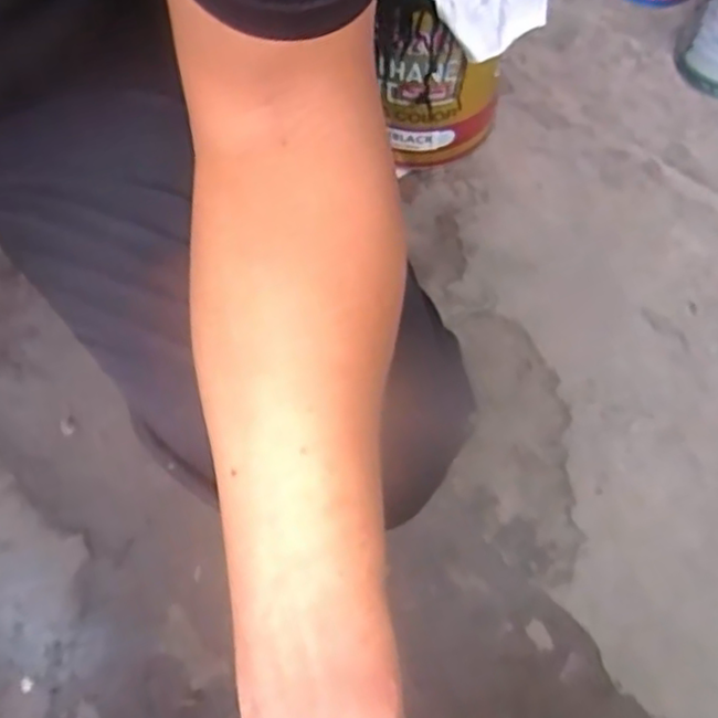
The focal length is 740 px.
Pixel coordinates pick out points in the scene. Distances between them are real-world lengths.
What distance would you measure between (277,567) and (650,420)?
455 millimetres

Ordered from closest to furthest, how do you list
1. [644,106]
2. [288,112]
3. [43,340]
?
[288,112]
[43,340]
[644,106]

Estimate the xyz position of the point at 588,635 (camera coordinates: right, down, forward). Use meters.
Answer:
(0.176, 0.212, 0.571)

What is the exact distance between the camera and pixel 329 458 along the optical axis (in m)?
0.270

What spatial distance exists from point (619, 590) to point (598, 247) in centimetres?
31.4

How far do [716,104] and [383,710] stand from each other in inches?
28.18

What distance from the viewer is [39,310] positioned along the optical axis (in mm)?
675

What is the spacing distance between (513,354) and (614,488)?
143mm

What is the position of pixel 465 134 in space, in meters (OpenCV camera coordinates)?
(0.106, -0.225, 0.734)

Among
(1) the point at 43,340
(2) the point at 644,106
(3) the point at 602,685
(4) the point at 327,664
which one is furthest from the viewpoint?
(2) the point at 644,106

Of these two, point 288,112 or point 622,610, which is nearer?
point 288,112

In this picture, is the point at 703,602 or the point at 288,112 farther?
the point at 703,602

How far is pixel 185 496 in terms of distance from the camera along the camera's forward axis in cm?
63.2

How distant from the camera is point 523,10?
562 mm

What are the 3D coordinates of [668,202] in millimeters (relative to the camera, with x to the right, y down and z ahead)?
(301, -152, 719)

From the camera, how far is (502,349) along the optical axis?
66.5 centimetres

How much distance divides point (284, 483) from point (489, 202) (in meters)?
0.529

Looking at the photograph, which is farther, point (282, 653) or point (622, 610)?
point (622, 610)

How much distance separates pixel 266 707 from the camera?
25.7cm

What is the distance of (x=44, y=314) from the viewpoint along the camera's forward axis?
0.676 meters

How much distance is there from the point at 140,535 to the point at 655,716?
16.67 inches

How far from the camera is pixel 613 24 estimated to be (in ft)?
2.624

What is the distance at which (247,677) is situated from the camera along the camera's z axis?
10.36 inches
